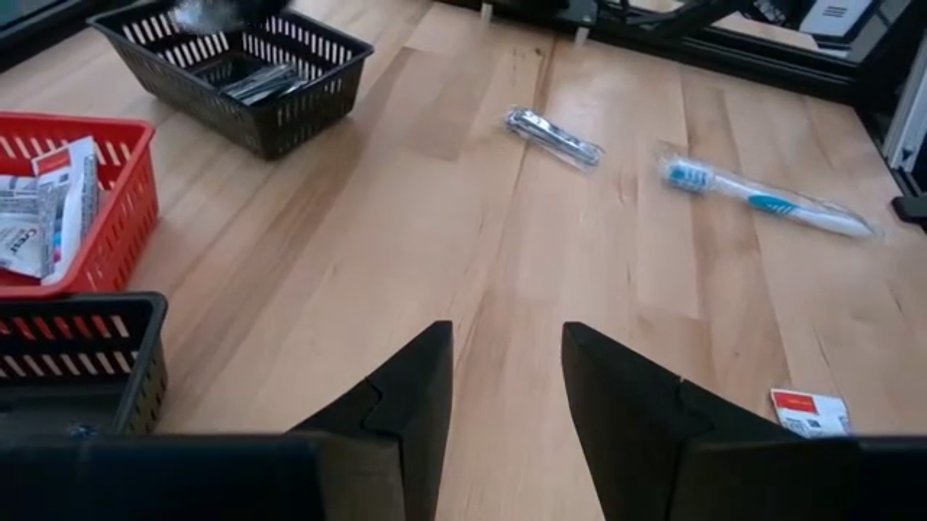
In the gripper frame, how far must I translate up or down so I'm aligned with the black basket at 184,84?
62 millimetres up
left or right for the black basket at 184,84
left
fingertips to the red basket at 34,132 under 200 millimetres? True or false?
false
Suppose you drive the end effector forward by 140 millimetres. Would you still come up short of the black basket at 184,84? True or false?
true
